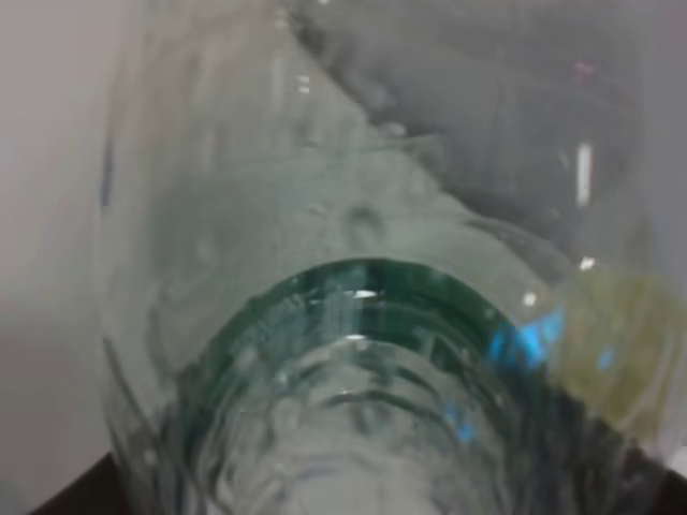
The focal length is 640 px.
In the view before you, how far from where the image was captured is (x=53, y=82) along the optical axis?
306mm

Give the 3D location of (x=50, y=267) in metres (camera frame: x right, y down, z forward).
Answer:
(-0.128, 0.003, 0.287)

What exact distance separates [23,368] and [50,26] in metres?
0.159

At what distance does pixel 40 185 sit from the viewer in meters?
0.299

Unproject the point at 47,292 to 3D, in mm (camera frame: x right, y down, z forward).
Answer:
(-127, 13, 283)

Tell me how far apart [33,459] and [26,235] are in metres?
0.098

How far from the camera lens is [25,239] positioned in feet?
0.947

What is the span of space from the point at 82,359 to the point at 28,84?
0.129 m

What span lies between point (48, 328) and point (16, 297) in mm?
19

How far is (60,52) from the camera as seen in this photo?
30.8 centimetres

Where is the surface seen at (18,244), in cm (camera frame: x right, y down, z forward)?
(-14.1, -0.8, 28.7)

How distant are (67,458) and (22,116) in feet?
0.502

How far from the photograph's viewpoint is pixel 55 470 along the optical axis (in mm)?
251

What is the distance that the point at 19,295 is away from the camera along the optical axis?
0.913 feet

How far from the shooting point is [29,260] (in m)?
0.286

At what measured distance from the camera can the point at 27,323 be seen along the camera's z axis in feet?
0.900

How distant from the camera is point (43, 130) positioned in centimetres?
29.8
